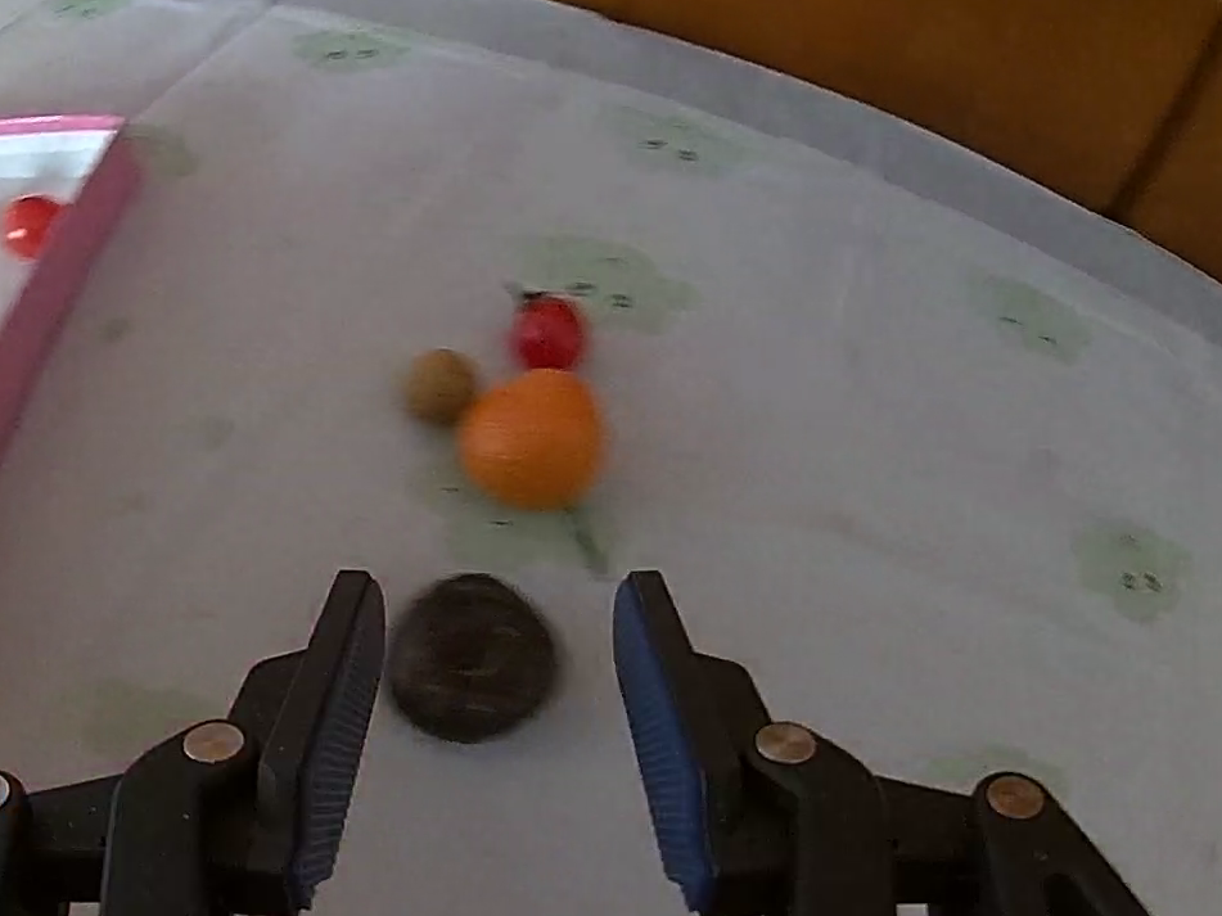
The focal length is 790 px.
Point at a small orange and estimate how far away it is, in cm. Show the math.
Position in the image: (531, 438)
Edge pixels: (459, 440), (604, 440)
Size in pixels = 604 - 459 = 145 px
True size ~ 4.0 cm
Distance from the camera = focal length * true size / size in pixels = 790 * 4.0 / 145 = 21.8 cm
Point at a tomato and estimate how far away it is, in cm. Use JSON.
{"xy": [25, 224], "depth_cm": 26.1}
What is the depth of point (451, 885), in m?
0.168
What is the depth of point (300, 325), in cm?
26.7
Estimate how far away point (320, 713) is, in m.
0.081
